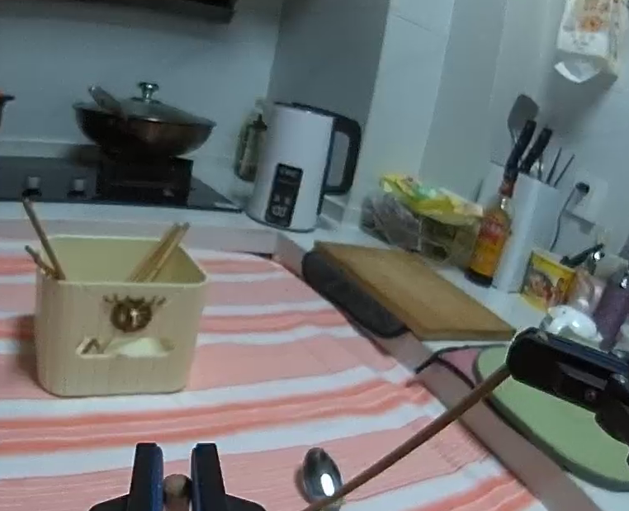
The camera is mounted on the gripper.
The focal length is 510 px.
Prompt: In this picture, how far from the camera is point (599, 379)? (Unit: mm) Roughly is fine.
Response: It's 170 mm away.

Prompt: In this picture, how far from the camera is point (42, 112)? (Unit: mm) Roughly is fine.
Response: It's 1174 mm away.

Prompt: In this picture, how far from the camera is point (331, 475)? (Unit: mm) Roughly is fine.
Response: It's 422 mm away.

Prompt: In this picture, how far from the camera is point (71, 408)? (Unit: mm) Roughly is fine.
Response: It's 422 mm away.

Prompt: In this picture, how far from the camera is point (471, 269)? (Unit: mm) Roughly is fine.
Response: It's 1036 mm away.

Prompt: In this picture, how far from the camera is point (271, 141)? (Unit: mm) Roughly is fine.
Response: It's 971 mm away.

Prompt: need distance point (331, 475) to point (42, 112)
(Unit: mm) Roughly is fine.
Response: I get 1192 mm.

